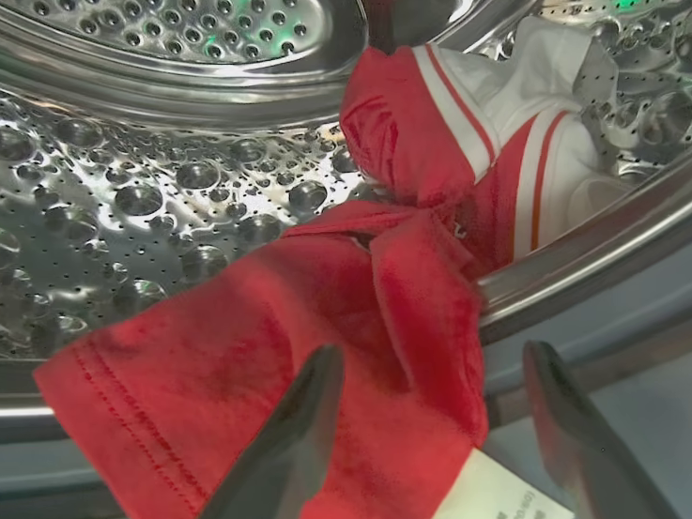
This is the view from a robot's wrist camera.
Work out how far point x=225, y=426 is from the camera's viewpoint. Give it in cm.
12.0
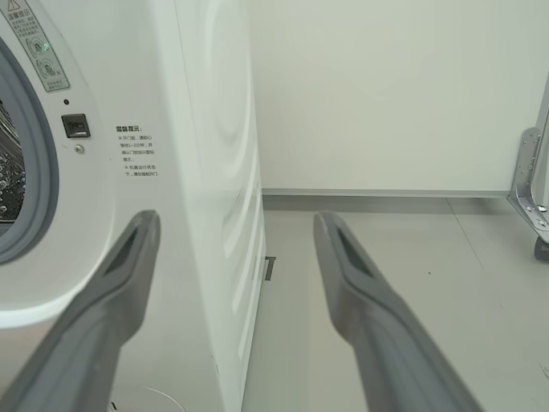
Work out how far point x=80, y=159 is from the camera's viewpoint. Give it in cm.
33.9
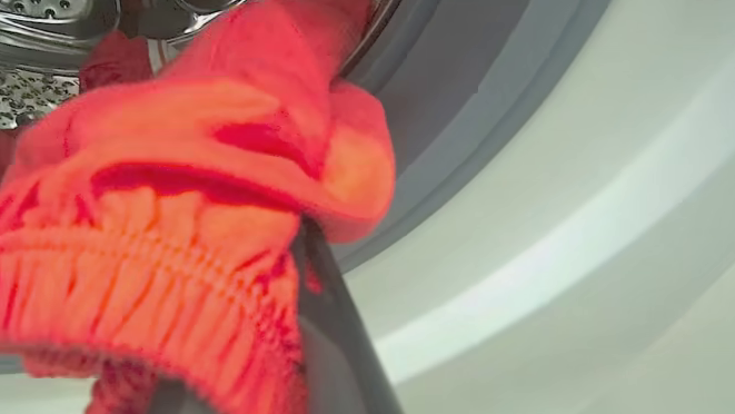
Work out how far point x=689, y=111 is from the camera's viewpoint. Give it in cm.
19.1
